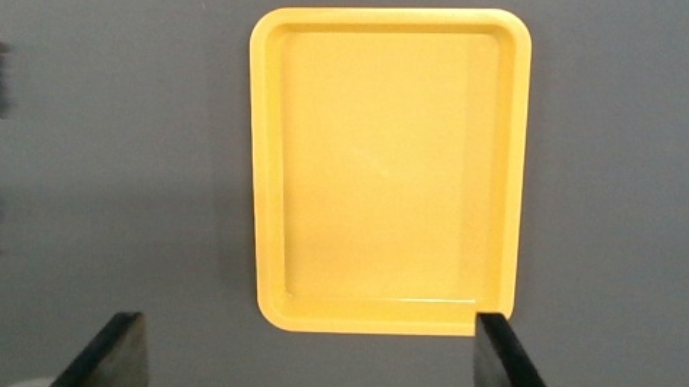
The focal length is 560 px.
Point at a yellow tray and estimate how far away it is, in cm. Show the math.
Location: (390, 168)
Endpoints: (387, 333), (391, 8)
Span in pixels = √((391 − 387)² + (333 − 8)²) = 325 px
True span ≈ 33.3 cm
Distance = focal length × true span / span in pixels = 560 × 33.3 / 325 = 57.4 cm
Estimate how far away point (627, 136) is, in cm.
55.5
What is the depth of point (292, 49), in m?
0.56
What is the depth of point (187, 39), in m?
0.56
